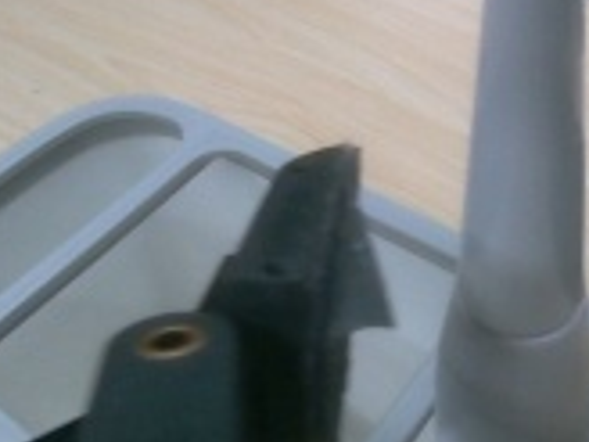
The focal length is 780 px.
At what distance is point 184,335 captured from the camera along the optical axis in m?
0.074

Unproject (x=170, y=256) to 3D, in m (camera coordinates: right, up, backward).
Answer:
(-0.028, -0.008, -0.193)

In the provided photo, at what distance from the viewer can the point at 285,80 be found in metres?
0.375

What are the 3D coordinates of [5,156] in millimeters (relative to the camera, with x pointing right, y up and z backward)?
(-65, 15, -192)

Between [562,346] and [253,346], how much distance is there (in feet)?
0.119

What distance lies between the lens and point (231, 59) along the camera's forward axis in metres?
0.393

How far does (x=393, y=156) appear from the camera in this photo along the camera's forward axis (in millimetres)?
331

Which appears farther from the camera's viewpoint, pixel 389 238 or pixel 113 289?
pixel 113 289

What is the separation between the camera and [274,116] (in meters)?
0.360

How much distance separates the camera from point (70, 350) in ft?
0.572

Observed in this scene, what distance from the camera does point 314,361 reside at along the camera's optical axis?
0.073 meters

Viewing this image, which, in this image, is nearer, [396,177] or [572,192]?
[572,192]

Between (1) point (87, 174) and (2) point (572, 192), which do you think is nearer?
(2) point (572, 192)

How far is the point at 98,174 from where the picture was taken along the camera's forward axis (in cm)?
19.8

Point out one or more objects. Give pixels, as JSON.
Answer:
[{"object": "white toothbrush", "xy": [529, 156]}]

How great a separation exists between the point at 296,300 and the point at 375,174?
0.257 metres

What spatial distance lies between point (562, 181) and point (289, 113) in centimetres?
28.5

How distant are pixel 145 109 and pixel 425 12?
23.9 centimetres
